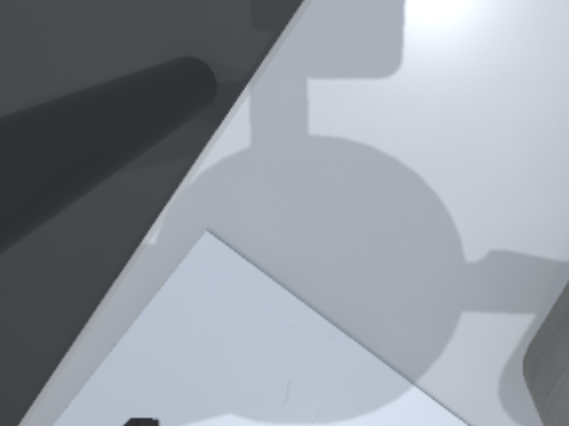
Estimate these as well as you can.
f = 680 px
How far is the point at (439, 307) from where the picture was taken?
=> Roughly 7.8 in.
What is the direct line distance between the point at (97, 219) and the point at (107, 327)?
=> Roughly 38.7 in.
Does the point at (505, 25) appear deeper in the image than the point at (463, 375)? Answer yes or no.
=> No.
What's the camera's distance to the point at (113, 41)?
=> Roughly 42.0 in.
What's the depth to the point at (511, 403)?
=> Roughly 8.1 in.
